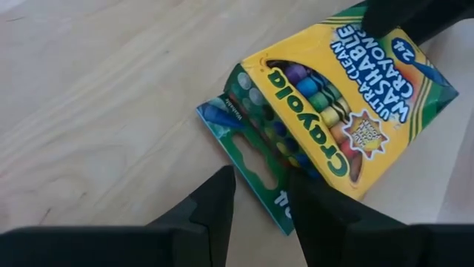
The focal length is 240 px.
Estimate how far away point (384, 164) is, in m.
0.10
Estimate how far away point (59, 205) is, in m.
0.09
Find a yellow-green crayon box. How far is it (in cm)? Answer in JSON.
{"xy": [354, 89], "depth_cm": 11.1}
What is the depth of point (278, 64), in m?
0.10
